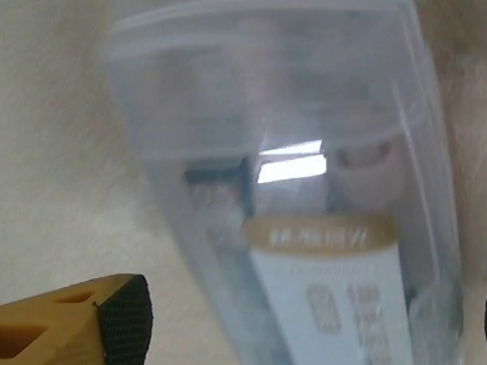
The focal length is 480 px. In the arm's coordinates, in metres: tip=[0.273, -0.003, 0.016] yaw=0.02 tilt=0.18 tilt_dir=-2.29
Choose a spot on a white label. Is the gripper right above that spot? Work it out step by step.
White label: at (330, 271)
Going straight down, the gripper lands at: (318, 296)
Error right in the picture ≈ 0.003 m
Error up in the picture ≈ 0.023 m
Picture right, in the arm's axes = (cos(yaw), sin(yaw)) = (cos(0.02), sin(0.02)) = (1.000, 0.020)
Picture up, in the arm's axes = (-sin(yaw), cos(yaw)) = (-0.020, 1.000)
Move = error right × picture right + error up × picture up = 0.003 × (1.000, 0.020) + 0.023 × (-0.020, 1.000) = (0.003, 0.023) m
Target = tip + move = (0.273, -0.003) + (0.003, 0.023) = (0.276, 0.020) m
Distance to move = √(0.003² + 0.023²) = 0.023 m
Lined up (within 0.02 m)? 0.023 ≥ 0.02, so no
